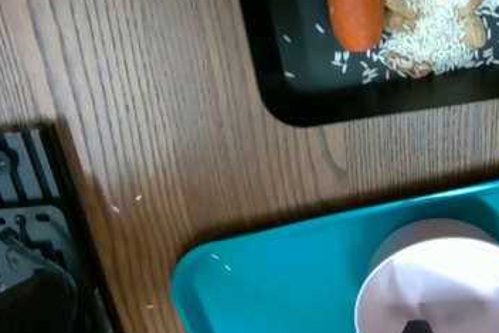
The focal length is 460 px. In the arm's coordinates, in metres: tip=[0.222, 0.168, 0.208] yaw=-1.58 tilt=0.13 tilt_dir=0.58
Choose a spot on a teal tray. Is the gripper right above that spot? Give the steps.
Teal tray: pixel (265, 284)
Where the gripper would land: (314, 73)
Gap right in the image ≈ -0.033 m
Gap up in the image ≈ -0.166 m
Image right, in the arm's axes = (cos(yaw), sin(yaw)) = (cos(-1.58), sin(-1.58)) = (-0.009, -1.000)
Image up, in the arm's axes = (-sin(yaw), cos(yaw)) = (1.000, -0.009)
Move = gap right · image right + gap up · image up = -0.033 · (-0.009, -1.000) + (-0.166) · (1.000, -0.009) = (-0.166, 0.034) m
New position = tip + move = (0.222, 0.168) + (-0.166, 0.034) = (0.056, 0.202) m
Distance to move = √((-0.166)² + 0.034²) = 0.169 m
Lined up (within 0.02 m)? 0.169 ≥ 0.02, so no
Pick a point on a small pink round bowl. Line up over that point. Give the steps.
Small pink round bowl: pixel (445, 275)
Where the gripper would land: (314, 73)
Gap right in the image ≈ 0.099 m
Gap up in the image ≈ -0.146 m
Image right, in the arm's axes = (cos(yaw), sin(yaw)) = (cos(-1.58), sin(-1.58)) = (-0.009, -1.000)
Image up, in the arm's axes = (-sin(yaw), cos(yaw)) = (1.000, -0.009)
Move = gap right · image right + gap up · image up = 0.099 · (-0.009, -1.000) + (-0.146) · (1.000, -0.009) = (-0.147, -0.098) m
New position = tip + move = (0.222, 0.168) + (-0.147, -0.098) = (0.075, 0.070) m
Distance to move = √((-0.147)² + (-0.098)²) = 0.177 m
Lined up before moving (within 0.02 m)? 0.177 ≥ 0.02, so no
